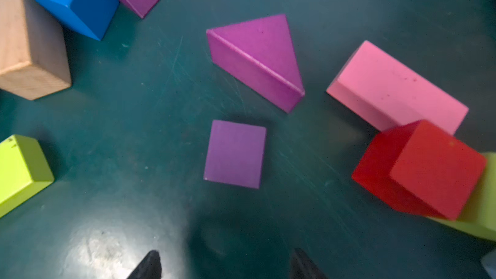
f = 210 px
the red block at (418,167) ahead of fingertips along the approach axis:
1.3 cm.
tool tip to the pink block at (381,89) along axis:
4.9 cm.
the small purple cube at (237,140) ahead of fingertips along the approach axis:
3.7 cm.
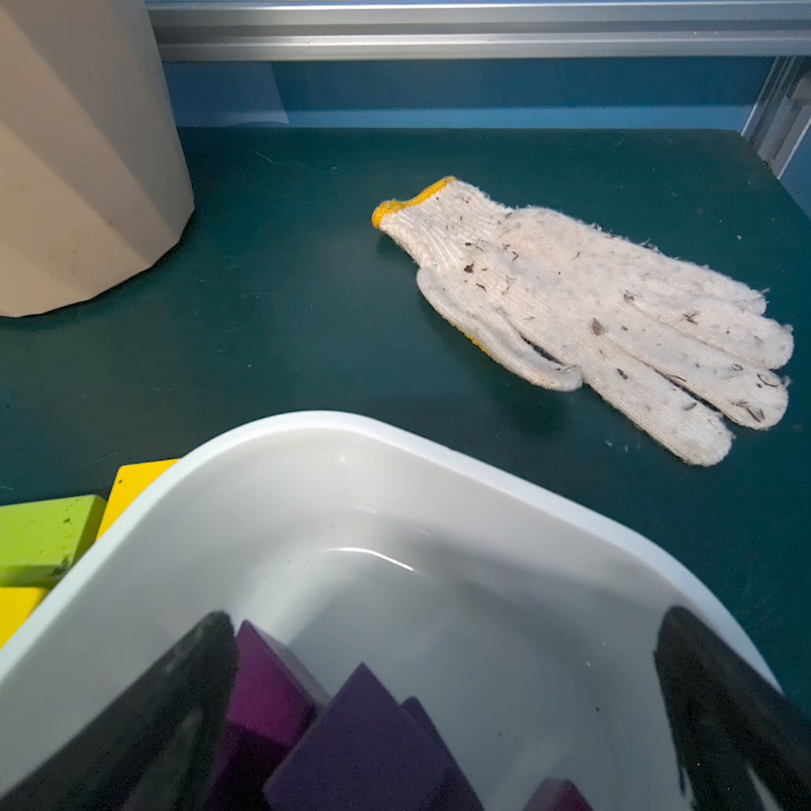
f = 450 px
the soiled white glove at (577,305) ahead of fingertips along the approach axis:
17.7 cm.
tool tip to the wooden block at (18,545) along axis:
5.8 cm.
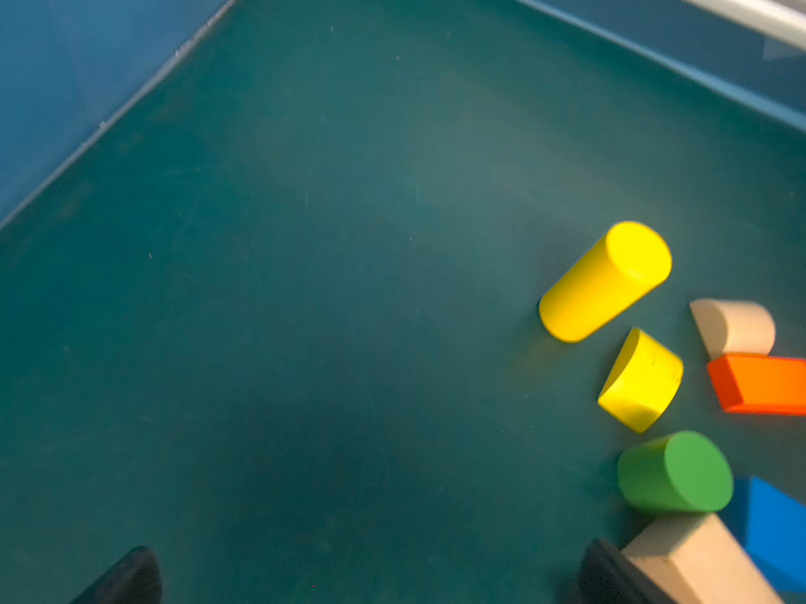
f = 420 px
the lime oblong block at (673,473) ahead of fingertips along the approach axis:
6.2 cm.
tool tip to the yellow-green oblong block at (622,267) along axis:
10.3 cm.
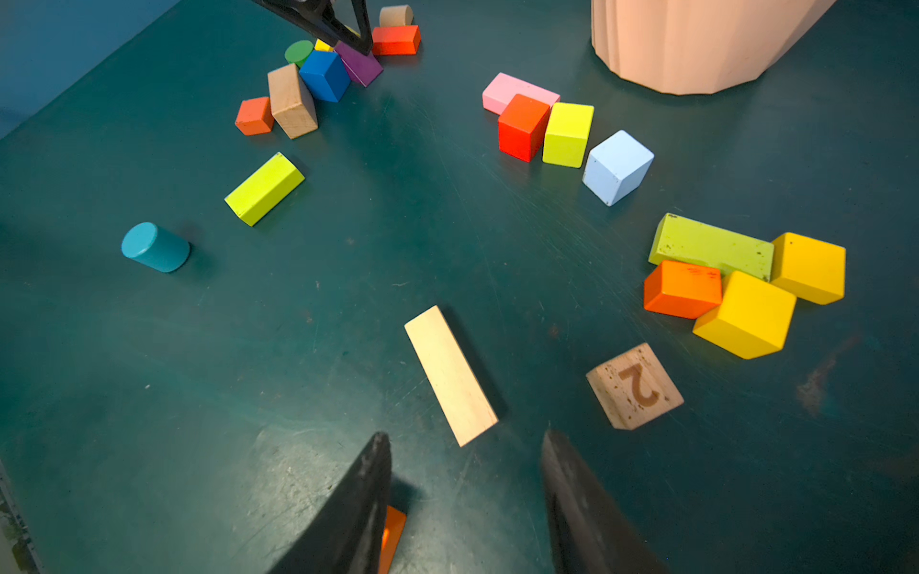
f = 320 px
the blue block at (620,160) ahead of fingertips along the approach axis:
16.5 cm.
tool tip to the purple brick at (362,66) along axis:
31.3 cm.
